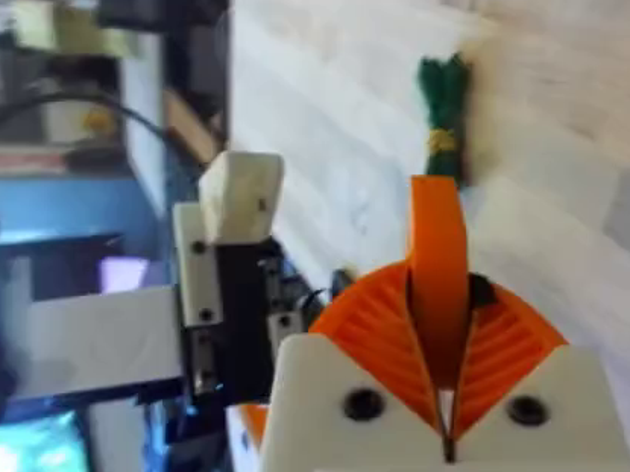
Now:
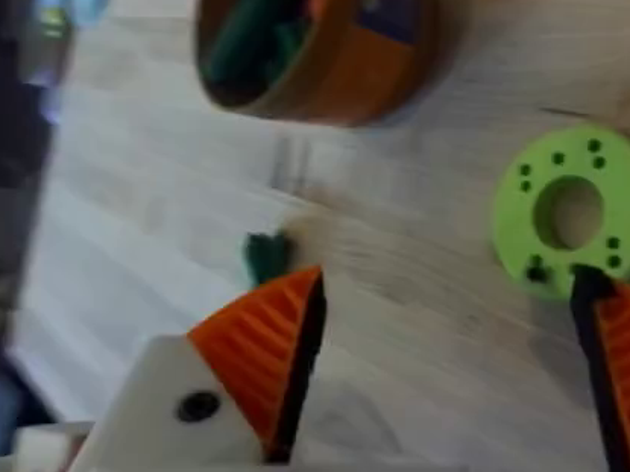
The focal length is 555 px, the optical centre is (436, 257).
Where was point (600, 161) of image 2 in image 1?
out of view
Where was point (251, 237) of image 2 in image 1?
[424, 63]
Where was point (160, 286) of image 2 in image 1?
[339, 119]
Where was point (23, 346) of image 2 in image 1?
hidden
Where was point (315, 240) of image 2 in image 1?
[494, 64]
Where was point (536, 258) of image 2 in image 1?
out of view
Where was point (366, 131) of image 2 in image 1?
out of view
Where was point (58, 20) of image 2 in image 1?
out of view
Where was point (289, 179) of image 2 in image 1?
out of view
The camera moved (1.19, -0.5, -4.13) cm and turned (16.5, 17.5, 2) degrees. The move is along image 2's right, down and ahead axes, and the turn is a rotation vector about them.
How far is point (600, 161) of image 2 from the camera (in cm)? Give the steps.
Same point in image 1: out of view, so can't triangulate
Estimated depth ≈ 26.8 cm
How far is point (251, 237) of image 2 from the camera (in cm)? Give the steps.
Same point in image 1: (424, 63)
Lens distortion: small
Without the rotation = (424, 63) rotated by (-16.5, -17.5, -2) degrees = (248, 229)
Parallax in y = 229 - 237 = -8 px, too small to triangulate
Estimated depth ≈ 42.9 cm
